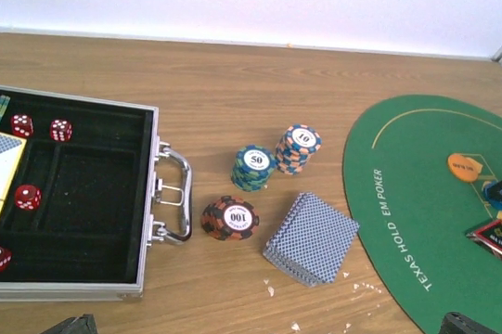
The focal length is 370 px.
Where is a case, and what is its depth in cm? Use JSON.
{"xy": [80, 247], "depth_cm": 30.5}
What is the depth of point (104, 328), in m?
0.290
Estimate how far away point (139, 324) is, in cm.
29.8
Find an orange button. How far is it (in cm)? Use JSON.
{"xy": [461, 166], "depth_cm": 52.3}
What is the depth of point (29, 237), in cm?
29.3
